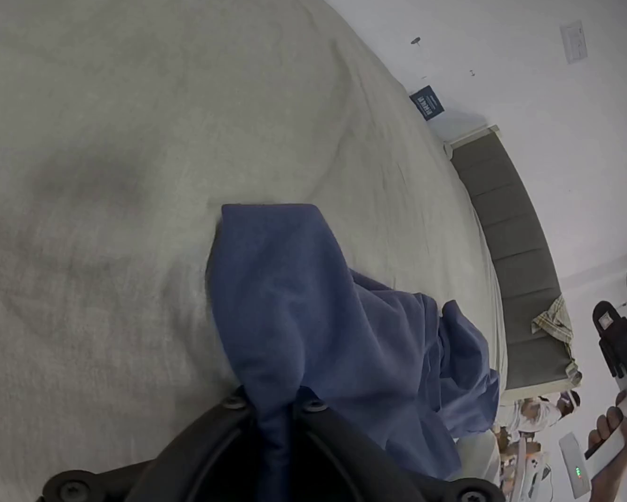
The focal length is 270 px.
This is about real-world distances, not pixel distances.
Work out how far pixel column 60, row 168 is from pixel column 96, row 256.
approximately 3.5 cm
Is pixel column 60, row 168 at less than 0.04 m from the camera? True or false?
false
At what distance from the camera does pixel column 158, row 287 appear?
approximately 7.9 cm
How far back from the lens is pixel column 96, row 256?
approximately 6.6 cm
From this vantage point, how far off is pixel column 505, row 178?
approximately 97.8 cm
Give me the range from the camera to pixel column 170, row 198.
approximately 9.2 cm
